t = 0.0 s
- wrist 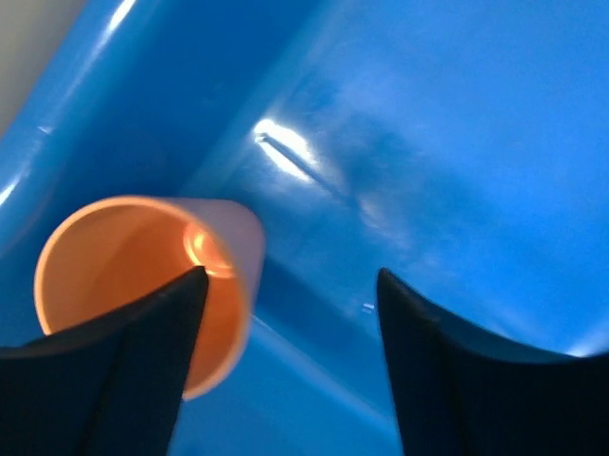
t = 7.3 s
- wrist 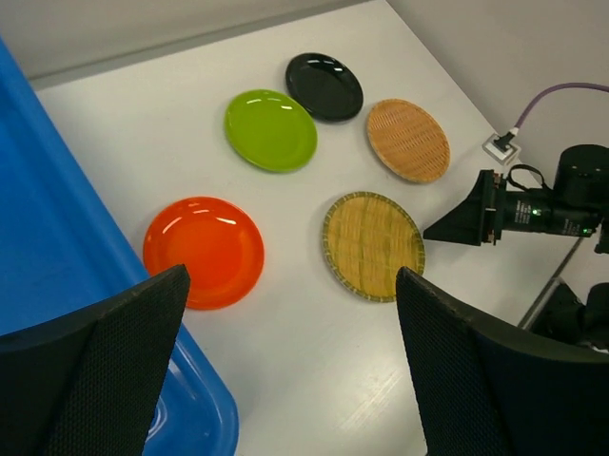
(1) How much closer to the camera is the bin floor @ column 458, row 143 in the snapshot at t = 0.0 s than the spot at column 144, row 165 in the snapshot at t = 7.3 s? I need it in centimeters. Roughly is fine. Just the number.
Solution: 25
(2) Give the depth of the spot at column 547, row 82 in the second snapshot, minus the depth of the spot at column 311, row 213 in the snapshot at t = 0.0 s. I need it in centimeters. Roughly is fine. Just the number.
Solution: 47
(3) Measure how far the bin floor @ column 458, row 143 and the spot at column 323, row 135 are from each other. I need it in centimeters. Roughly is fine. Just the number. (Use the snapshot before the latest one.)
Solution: 9
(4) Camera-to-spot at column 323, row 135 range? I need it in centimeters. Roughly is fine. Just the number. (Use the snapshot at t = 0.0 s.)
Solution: 26
